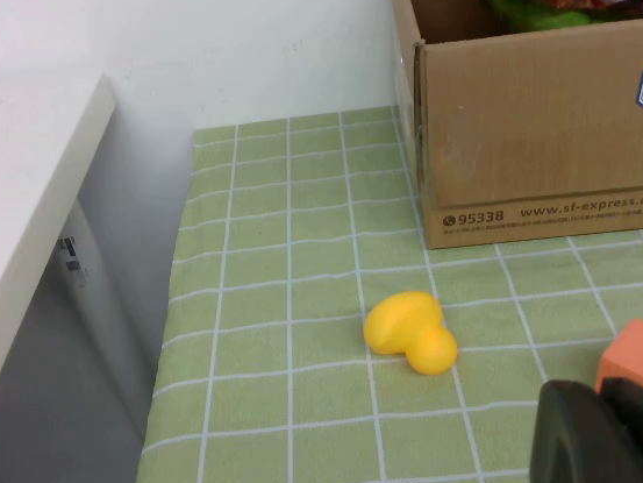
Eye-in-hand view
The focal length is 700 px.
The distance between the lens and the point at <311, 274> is 19.5 inches.
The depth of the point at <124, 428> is 33.0 inches.
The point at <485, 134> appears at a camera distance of 17.0 inches.
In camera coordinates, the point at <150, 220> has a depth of 29.3 inches.
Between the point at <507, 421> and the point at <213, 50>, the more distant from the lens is the point at <213, 50>.
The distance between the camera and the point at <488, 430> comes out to 14.8 inches.
